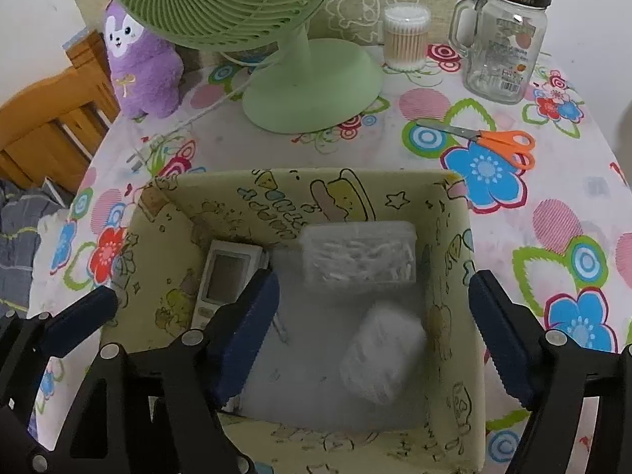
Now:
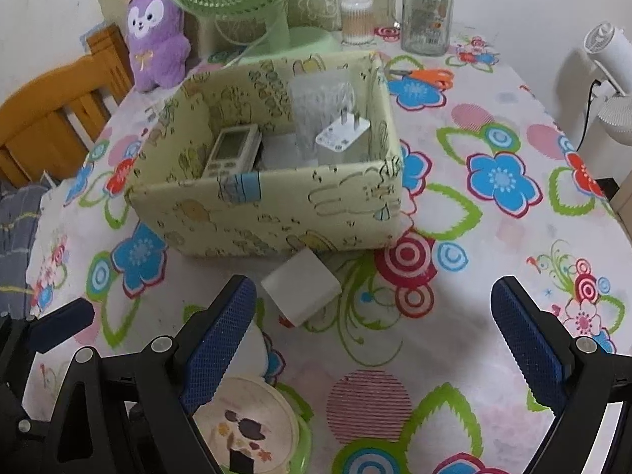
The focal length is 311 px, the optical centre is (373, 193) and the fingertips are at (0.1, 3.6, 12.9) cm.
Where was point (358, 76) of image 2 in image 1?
[421, 206]
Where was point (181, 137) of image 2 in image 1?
[152, 287]
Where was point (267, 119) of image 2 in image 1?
[275, 239]
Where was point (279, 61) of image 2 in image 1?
[286, 177]
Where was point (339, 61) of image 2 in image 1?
[390, 187]
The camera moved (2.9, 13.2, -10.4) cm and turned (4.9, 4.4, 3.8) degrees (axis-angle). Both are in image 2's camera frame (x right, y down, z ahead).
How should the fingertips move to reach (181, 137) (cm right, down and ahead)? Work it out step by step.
In image 1: (152, 287)
Lens distortion: too large to triangulate
Depth: about 24.3 cm
Right of the camera: about -17.6 cm
Down from the camera: about -5.1 cm
From the fingertips = (right, down, depth) - fingertips = (-17.6, -5.1, 24.3) - (0.1, 3.6, 12.9) = (-17.7, -8.7, 11.4) cm
Between the fingers? no
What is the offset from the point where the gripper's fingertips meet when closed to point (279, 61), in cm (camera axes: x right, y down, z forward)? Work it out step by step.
In image 1: (286, 177)
Lens distortion: too large to triangulate
Depth: about 26.4 cm
Right of the camera: about -8.8 cm
Down from the camera: about -12.4 cm
From the fingertips = (right, down, depth) - fingertips = (-8.8, -12.4, 26.4) - (0.1, 3.6, 12.9) = (-8.9, -16.0, 13.5) cm
Between the fingers? no
